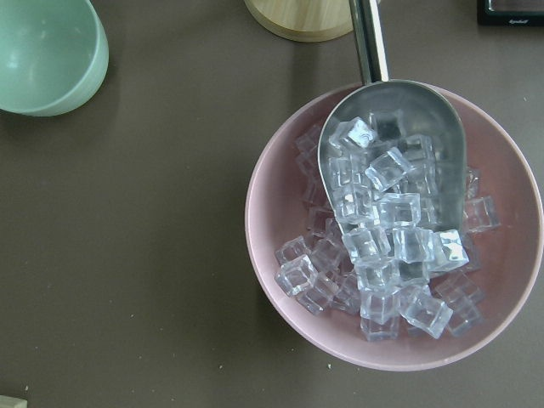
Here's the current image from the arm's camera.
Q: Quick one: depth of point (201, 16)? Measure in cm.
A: Around 41.3 cm.
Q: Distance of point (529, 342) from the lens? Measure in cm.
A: Around 33.5 cm.
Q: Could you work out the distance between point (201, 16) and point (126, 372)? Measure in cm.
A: Around 36.3 cm.
